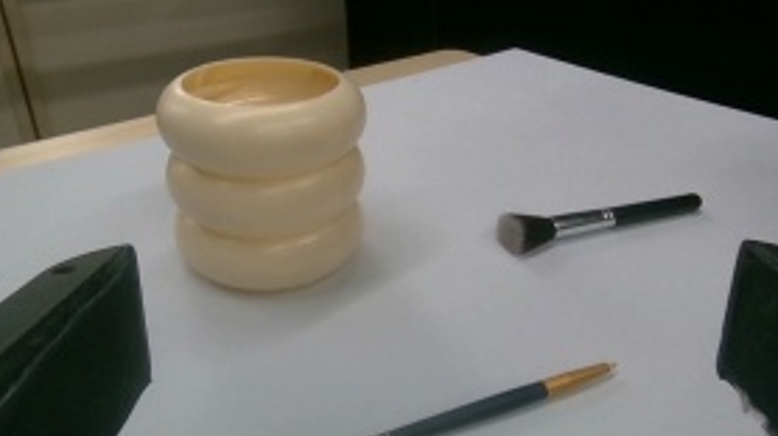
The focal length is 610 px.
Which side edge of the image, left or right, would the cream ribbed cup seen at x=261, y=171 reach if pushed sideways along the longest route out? Right.
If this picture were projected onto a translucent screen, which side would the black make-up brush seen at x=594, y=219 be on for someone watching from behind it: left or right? Left.
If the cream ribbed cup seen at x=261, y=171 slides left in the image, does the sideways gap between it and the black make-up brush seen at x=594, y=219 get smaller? No.
